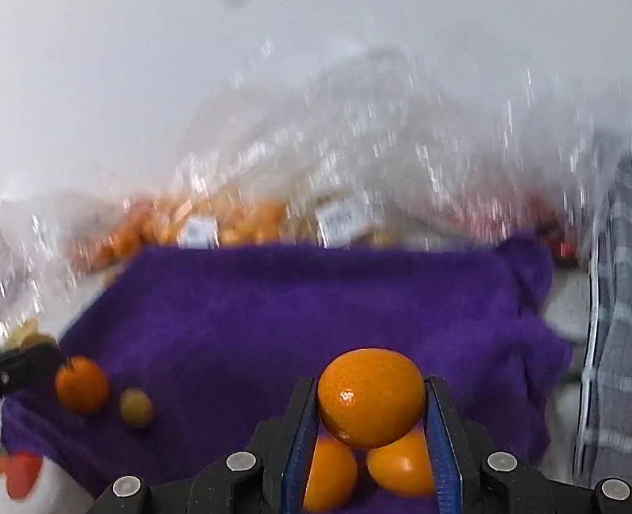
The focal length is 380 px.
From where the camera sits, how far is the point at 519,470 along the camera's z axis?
6.6 centimetres

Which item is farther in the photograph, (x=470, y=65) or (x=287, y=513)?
(x=470, y=65)

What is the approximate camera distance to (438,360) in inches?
7.96

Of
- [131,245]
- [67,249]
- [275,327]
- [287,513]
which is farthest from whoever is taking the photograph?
[131,245]

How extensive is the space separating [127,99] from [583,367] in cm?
56.7

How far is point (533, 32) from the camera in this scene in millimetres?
301

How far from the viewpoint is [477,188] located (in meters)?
0.289

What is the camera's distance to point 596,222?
22.0 cm

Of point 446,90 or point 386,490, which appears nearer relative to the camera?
point 386,490

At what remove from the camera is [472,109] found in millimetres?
292

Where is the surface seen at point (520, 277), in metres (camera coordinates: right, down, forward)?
(0.135, 0.012, 0.229)

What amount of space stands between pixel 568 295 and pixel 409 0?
1.047 feet

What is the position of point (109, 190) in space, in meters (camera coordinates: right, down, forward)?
(-0.326, -0.108, 0.535)

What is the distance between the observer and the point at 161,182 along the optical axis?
499mm

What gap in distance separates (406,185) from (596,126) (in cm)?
16.6

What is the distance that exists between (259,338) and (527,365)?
181 millimetres

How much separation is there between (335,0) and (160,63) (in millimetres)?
226

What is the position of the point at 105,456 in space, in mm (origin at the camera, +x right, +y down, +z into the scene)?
(-145, 125, 202)

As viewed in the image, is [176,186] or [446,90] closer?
[446,90]

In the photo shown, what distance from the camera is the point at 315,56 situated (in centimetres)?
37.4

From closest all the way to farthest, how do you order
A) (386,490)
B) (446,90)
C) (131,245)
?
(386,490) → (446,90) → (131,245)

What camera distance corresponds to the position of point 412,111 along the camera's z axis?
12.77 inches

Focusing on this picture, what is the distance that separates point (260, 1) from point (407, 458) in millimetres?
435
